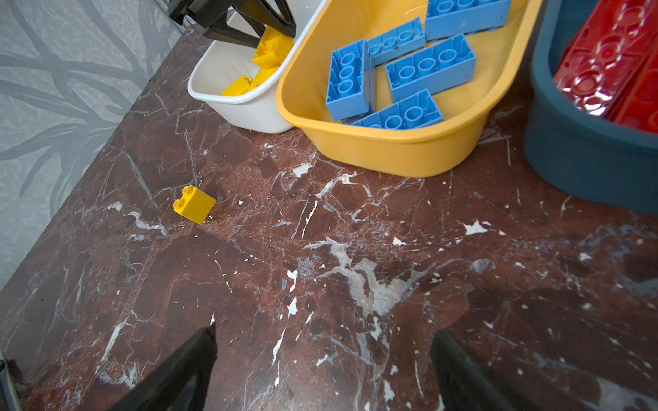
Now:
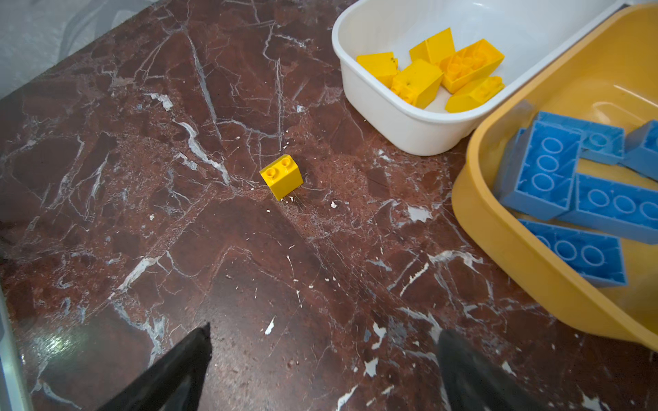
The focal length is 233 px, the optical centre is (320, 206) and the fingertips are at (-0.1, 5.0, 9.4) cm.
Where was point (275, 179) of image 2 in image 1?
[182, 206]
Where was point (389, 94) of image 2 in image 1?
[227, 98]
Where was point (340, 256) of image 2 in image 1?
[252, 236]
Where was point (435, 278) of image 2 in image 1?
[325, 208]
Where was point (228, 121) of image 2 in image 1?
[159, 191]
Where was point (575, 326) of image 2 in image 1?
[436, 172]
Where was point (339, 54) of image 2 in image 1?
[192, 96]
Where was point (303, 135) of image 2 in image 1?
[211, 168]
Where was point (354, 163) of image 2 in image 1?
[249, 164]
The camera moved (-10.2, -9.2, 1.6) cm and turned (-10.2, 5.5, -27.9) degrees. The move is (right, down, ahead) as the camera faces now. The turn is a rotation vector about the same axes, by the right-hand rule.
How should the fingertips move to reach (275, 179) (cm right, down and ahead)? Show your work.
In image 1: (182, 206)
Lens distortion: small
With the camera's turn undone = (182, 206) rotated by (10.2, -5.5, 27.9) degrees = (172, 86)
Parallax in x = 172 - 275 = -103 px
Pixels from centre = 172 - 320 = -148 px
Depth = (focal length * move right - pixels from centre * move ahead) / parallax = (233 * (-10.2) - (-148) * 1.6) / (-103) = (-2376.6 - (-236.8)) / (-103) = -2139.8 / (-103) = 20.8 cm
Right of the camera = (x - centre x) * depth / focal length = (275 - 320) * 20.8 / 233 = -4.0 cm
Down from the camera = (y - centre y) * depth / focal length = (179 - 206) * 20.8 / 233 = -2.4 cm
From the fingertips = (right, down, depth) - fingertips = (-4.0, -2.4, 20.8) - (-0.1, 5.0, 9.4) = (-3.9, -7.4, 11.4) cm
Between the fingers? no
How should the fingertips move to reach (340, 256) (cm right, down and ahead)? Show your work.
In image 1: (252, 236)
Lens distortion: small
With the camera's turn undone = (252, 236) rotated by (10.2, -5.5, 27.9) degrees = (231, 154)
Parallax in x = 231 - 340 = -109 px
Pixels from centre = 231 - 320 = -89 px
Depth = (focal length * move right - pixels from centre * move ahead) / parallax = (233 * (-10.2) - (-89) * 1.6) / (-109) = (-2376.6 - (-142.4)) / (-109) = -2234.2 / (-109) = 20.5 cm
Right of the camera: about 1.8 cm
Down from the camera: about 4.1 cm
From the fingertips = (right, down, depth) - fingertips = (1.8, 4.1, 20.5) - (-0.1, 5.0, 9.4) = (1.9, -0.9, 11.1) cm
Between the fingers? no
